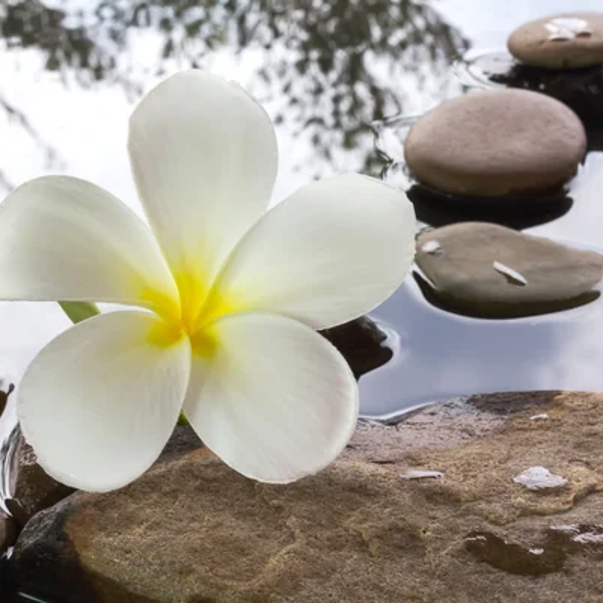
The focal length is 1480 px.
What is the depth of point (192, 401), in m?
0.252
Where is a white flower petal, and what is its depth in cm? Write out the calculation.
Location: (201, 168)
Edges: (201, 71), (202, 294)
Size in the image = √((202 − 201)² + (294 − 71)²) = 223 px
True size ≈ 3.9 cm
Depth = focal length × true size ÷ size in the image = 1480 × 3.9 ÷ 223 = 25.9 cm
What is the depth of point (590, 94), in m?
0.522
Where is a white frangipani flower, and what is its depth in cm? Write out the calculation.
Location: (196, 294)
Edges: (21, 418), (374, 180)
Size in the image = √((374 − 21)² + (418 − 180)²) = 426 px
True size ≈ 7.3 cm
Depth = focal length × true size ÷ size in the image = 1480 × 7.3 ÷ 426 = 25.4 cm
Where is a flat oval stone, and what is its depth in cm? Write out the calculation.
Location: (504, 272)
Edges: (416, 263), (599, 281)
Size in the image = √((599 − 416)² + (281 − 263)²) = 184 px
True size ≈ 4.9 cm
Depth = focal length × true size ÷ size in the image = 1480 × 4.9 ÷ 184 = 39.4 cm
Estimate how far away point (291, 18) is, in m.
0.583
